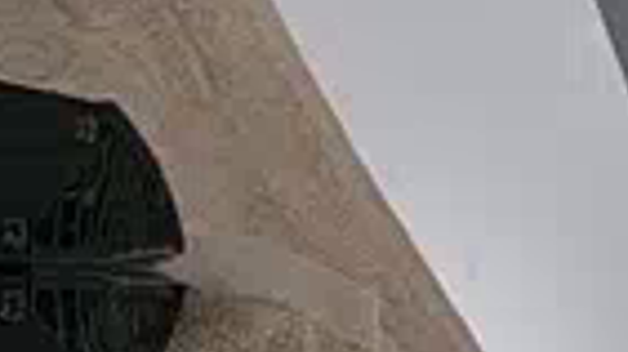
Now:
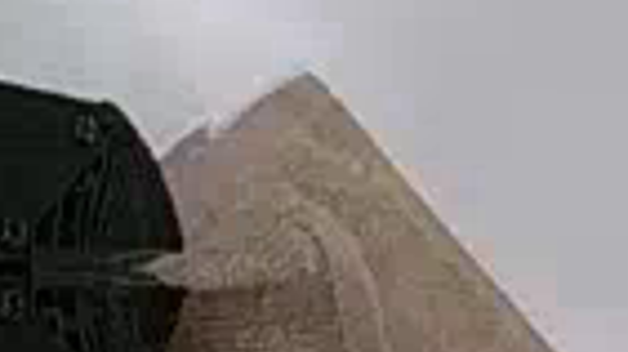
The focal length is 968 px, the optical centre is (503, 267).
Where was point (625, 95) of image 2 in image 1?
out of view
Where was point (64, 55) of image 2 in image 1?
out of view
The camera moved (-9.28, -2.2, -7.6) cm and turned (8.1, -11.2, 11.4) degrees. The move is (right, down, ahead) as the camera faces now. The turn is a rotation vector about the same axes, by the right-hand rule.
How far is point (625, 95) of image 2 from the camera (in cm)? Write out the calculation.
Same point in image 1: out of view, so can't triangulate
Depth ≈ 40.9 cm
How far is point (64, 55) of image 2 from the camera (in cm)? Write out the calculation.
Same point in image 1: out of view, so can't triangulate
Depth ≈ 27.3 cm
